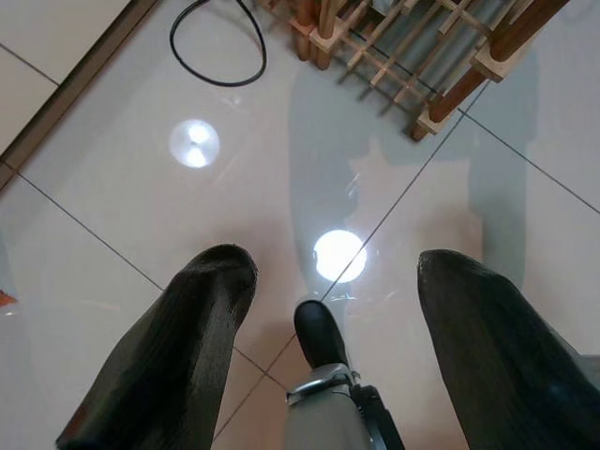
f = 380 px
Q: I want to know how far the point at x=259, y=365 is from the camera.
Options: 45.9 cm | 68.5 cm | 30.8 cm
A: 68.5 cm
Q: the depth at the point at x=339, y=221?
Options: 137.2 cm | 547.6 cm | 274.1 cm | 68.7 cm
A: 68.7 cm
Q: How far off is the point at x=504, y=111 from whoever took this picture?
Options: 166.4 cm | 260.1 cm | 68.1 cm | 106.5 cm
A: 68.1 cm
Q: Would you say the point at x=200, y=32 lies more than 120 cm from where the camera is?
Options: Yes | No
A: No
Q: Estimate the camera's range to the point at x=472, y=156.
Options: 30.4 cm | 45.6 cm | 20.3 cm | 68.3 cm
A: 68.3 cm
